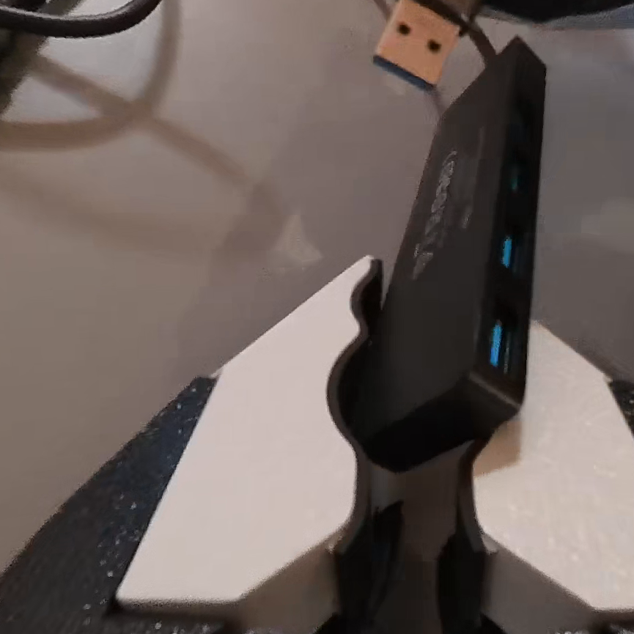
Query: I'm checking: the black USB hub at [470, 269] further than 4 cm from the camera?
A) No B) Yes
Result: B)
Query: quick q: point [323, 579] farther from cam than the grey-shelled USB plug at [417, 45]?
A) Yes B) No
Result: B)
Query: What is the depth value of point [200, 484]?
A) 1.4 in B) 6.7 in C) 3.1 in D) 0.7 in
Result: C)
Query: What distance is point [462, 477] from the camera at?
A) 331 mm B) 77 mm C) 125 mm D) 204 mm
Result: B)
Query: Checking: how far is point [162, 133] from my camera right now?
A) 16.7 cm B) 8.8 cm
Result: A)
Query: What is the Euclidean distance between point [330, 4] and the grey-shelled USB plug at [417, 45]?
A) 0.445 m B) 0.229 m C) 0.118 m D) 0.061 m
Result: C)
